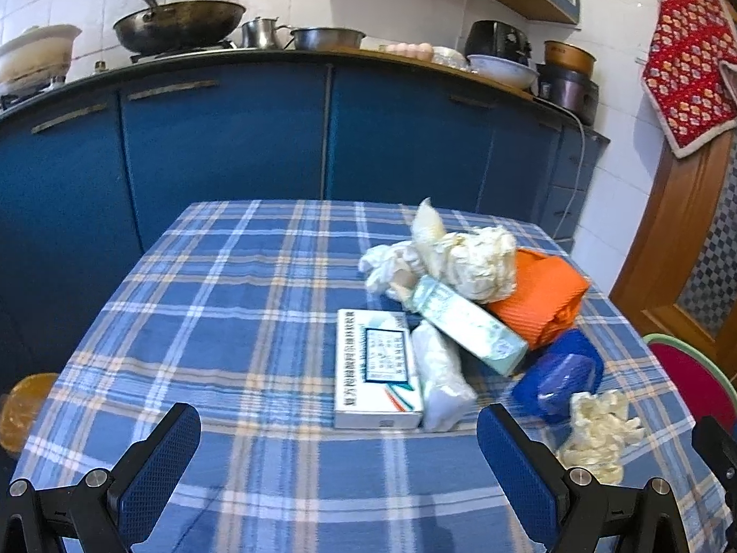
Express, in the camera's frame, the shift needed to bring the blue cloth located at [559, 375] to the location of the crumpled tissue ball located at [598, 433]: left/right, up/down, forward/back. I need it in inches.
right by 0.6 inches, down by 1.3 inches, back by 1.2 inches
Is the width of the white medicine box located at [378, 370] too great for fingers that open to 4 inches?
nope
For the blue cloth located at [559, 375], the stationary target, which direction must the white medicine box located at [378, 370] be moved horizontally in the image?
right
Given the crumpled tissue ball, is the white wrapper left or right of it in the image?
left
